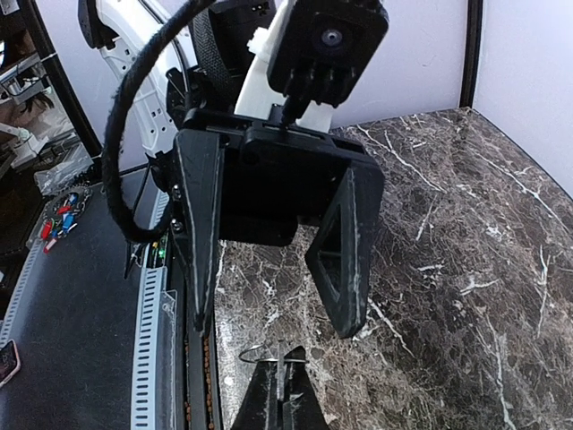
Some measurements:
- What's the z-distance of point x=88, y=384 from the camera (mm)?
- 346 mm
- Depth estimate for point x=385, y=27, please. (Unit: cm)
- 9.3 cm
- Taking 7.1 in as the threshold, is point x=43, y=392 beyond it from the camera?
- yes
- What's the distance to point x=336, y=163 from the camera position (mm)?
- 148 mm
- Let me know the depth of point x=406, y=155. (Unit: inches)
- 23.2 in
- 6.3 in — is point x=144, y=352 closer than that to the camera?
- no
